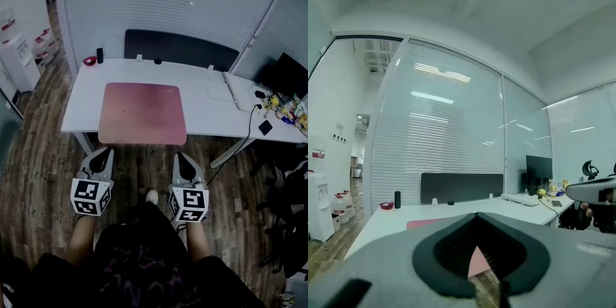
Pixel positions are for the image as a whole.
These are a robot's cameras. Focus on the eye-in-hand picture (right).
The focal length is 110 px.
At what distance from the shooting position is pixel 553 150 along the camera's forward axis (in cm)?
162.2

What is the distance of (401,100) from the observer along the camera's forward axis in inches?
32.73

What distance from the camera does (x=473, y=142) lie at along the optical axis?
104.9 centimetres

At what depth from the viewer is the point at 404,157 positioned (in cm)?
81.2

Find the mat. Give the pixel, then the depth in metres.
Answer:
[476,262], 0.284 metres

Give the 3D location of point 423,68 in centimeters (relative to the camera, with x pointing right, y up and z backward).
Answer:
(-37.4, 81.0, -92.1)

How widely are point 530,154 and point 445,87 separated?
1307mm

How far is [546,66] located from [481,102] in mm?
2029

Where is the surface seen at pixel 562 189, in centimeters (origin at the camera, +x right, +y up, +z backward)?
(118.7, -41.5, -101.7)

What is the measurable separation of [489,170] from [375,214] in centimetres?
97.5

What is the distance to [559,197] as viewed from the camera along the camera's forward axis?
0.871m

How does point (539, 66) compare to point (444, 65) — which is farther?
point (539, 66)

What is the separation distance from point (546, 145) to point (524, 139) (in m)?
0.626

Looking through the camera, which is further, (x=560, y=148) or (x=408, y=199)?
(x=560, y=148)

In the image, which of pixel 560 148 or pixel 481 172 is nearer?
pixel 481 172

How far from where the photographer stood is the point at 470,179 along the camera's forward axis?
959mm

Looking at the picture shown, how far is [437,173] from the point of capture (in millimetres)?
857

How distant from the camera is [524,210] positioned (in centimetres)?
68.7
